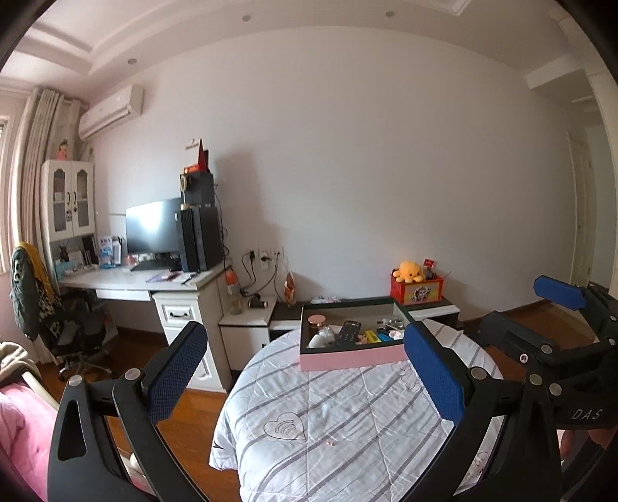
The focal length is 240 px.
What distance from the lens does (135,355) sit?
1.469 metres

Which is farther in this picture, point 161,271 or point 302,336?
point 161,271

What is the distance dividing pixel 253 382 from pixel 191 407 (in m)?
1.047

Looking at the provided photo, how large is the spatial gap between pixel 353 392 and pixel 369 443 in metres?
0.122

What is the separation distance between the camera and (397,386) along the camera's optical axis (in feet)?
1.226

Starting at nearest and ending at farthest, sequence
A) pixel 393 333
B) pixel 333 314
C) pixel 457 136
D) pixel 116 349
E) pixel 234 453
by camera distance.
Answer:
pixel 234 453 → pixel 393 333 → pixel 333 314 → pixel 457 136 → pixel 116 349

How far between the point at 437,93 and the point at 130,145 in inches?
100.08

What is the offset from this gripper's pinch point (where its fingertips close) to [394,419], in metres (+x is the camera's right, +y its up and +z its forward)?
(0.146, -0.232, 0.163)

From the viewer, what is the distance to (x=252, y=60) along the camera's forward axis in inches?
52.72

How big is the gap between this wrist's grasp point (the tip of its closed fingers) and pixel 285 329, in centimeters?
120.0

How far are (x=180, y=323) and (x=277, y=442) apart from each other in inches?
40.81

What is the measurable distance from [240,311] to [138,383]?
138.8 centimetres

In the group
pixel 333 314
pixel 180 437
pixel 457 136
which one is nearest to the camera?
pixel 333 314

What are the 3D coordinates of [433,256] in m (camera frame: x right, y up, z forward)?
(0.933, -0.020, 1.530)

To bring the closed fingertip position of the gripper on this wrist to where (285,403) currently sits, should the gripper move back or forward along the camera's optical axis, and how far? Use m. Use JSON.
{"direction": "forward", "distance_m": 0.228}

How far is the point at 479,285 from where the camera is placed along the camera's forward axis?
1.551 meters

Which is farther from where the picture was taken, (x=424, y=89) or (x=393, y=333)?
(x=424, y=89)

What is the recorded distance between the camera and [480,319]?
1.583 m

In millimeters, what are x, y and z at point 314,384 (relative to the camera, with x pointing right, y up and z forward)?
(23, -252, 412)

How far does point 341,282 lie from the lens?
157.9 cm

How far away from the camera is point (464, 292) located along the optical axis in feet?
5.136

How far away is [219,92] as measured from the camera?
4.579 ft

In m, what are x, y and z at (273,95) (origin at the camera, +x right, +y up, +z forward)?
(-0.207, 1.108, 1.393)

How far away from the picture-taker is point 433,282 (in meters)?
1.345

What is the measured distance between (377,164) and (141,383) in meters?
1.622

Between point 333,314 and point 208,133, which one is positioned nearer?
point 333,314

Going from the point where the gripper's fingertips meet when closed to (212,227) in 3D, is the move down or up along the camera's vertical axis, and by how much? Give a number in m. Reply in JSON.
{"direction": "up", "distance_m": 0.194}
